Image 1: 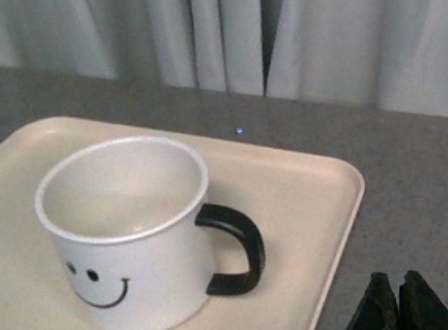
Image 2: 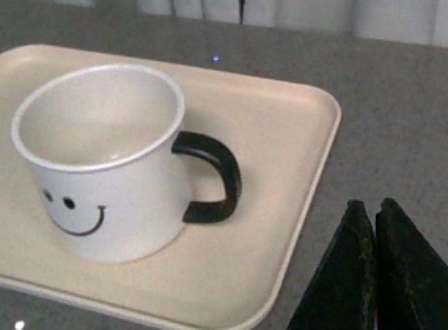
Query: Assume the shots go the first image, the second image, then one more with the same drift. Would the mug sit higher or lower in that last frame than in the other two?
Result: higher
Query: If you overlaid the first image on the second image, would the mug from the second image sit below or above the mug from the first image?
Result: above
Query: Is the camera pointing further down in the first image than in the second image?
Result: no
